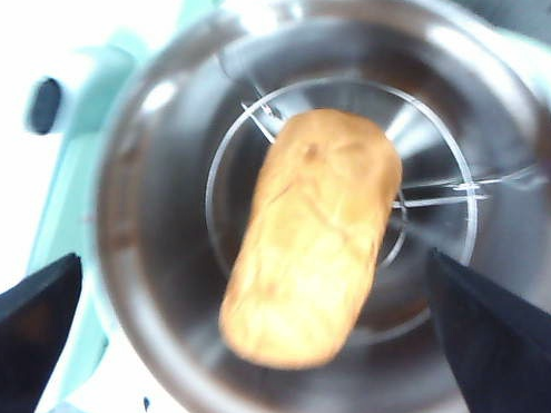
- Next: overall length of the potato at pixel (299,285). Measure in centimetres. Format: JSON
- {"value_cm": 9.0}
